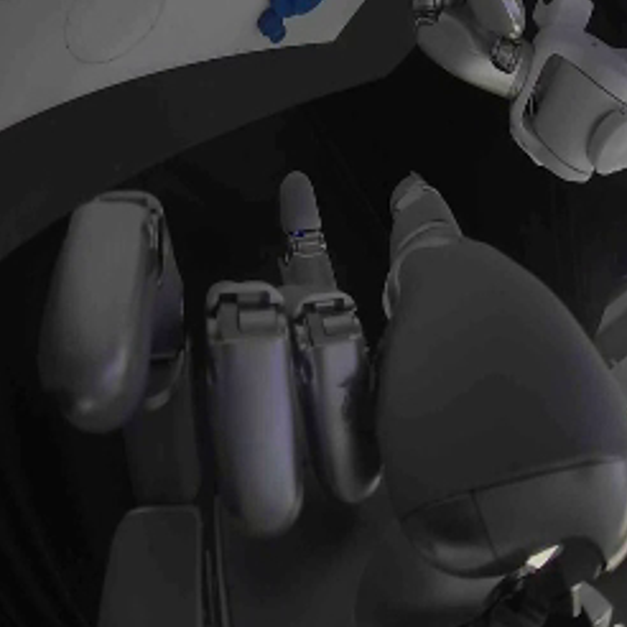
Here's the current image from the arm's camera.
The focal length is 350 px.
Q1. Figure out the depth difference between point <398, 29> and the closer point <271, 54>
A1. Approximately 181 millimetres

Q2. Figure out the depth difference between point <220, 113> and the closer point <194, 49>
A2. Approximately 128 millimetres

Q3. What is the distance between point <220, 113> and point <271, 54>, measured point to point?
A3. Approximately 79 millimetres

